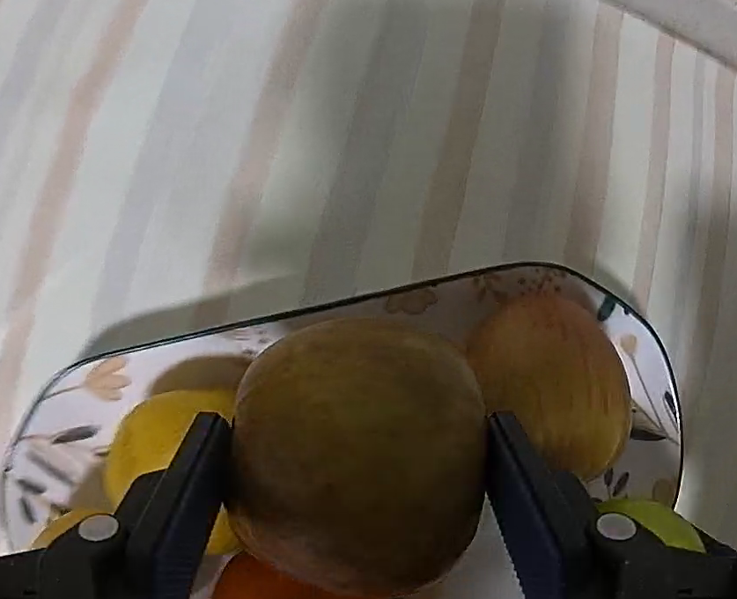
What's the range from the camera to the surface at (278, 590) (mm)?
roughly 153 mm
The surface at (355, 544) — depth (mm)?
roughly 102 mm
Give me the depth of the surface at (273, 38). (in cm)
roughly 21.4 cm
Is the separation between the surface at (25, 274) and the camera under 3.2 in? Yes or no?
no
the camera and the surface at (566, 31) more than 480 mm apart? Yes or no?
no
